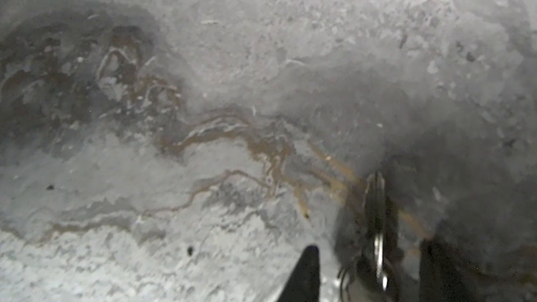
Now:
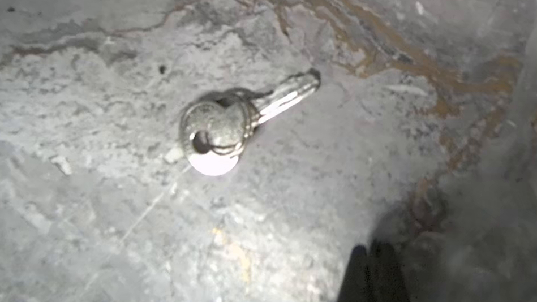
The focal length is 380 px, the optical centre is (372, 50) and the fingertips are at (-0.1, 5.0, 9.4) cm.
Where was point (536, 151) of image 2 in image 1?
out of view
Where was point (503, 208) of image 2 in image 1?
out of view
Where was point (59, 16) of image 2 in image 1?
[94, 194]
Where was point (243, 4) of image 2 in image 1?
[264, 186]
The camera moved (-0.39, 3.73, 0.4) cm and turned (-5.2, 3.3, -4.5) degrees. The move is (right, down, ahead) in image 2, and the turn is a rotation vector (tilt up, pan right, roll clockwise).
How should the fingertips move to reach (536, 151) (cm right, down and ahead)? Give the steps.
Match in image 1: out of view, so can't triangulate
Depth ≈ 9.2 cm
Right of the camera = (x − centre x) × depth / focal length = (536 − 372) × 9.2 / 380 = 4.0 cm
Down from the camera = (y − centre y) × depth / focal length = (151 − 50) × 9.2 / 380 = 2.4 cm
Offset = (right, down, depth) − fingertips = (4.0, 2.4, 9.2) − (-0.1, 5.0, 9.4) = (4.1, -2.6, -0.2) cm
Would closing now pinch that exact spot? no
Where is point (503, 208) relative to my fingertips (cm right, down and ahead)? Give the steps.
Match in image 1: out of view, so can't triangulate
Depth ≈ 9.3 cm
Right of the camera ≈ 3.2 cm
Down from the camera ≈ 3.6 cm
Offset = (right, down, depth) − fingertips = (3.2, 3.6, 9.3) − (-0.1, 5.0, 9.4) = (3.3, -1.4, -0.1) cm
Would closing now pinch that exact spot? maybe
